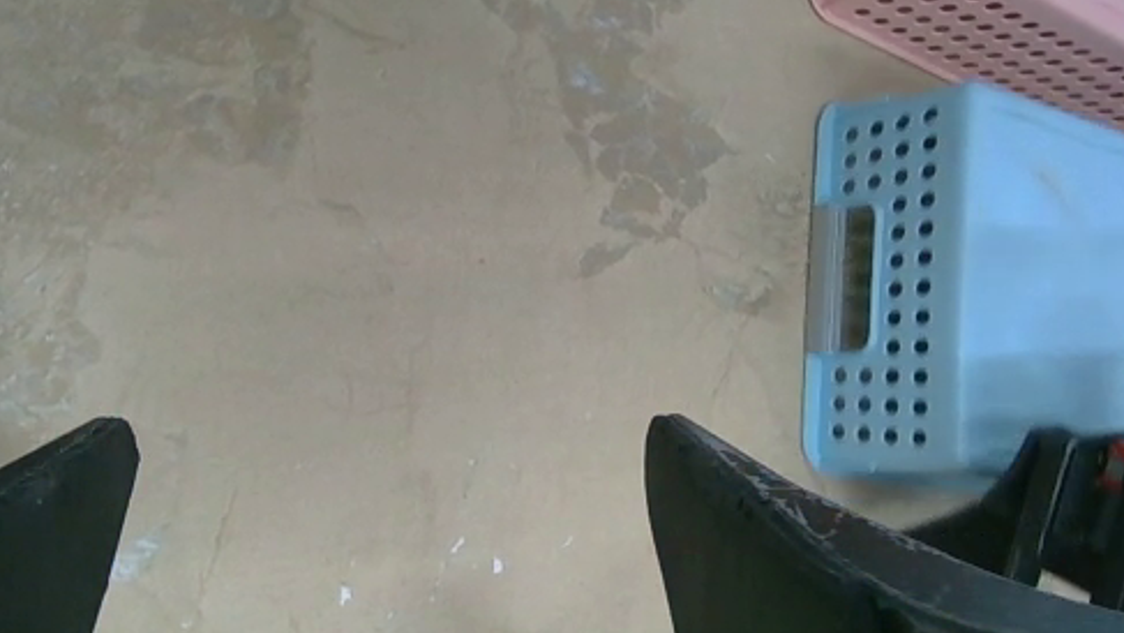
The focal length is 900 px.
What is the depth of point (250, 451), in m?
0.365
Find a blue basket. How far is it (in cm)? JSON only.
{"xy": [986, 236], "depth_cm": 43.1}
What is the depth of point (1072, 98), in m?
0.553
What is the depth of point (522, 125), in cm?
42.9
